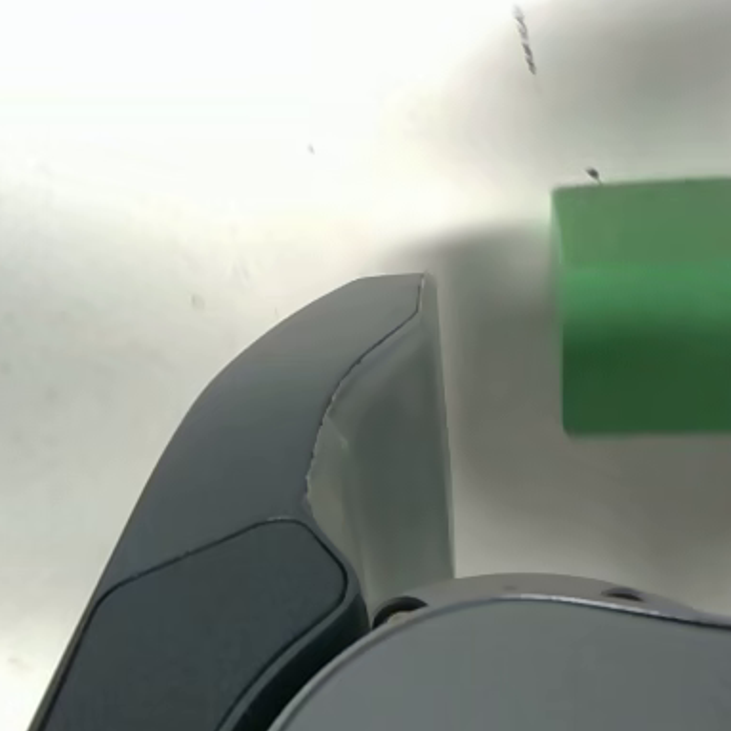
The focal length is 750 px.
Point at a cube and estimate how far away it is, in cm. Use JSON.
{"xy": [667, 298], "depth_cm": 13.4}
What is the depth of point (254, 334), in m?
0.194
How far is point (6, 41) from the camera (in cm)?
15.7
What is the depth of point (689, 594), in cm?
23.2
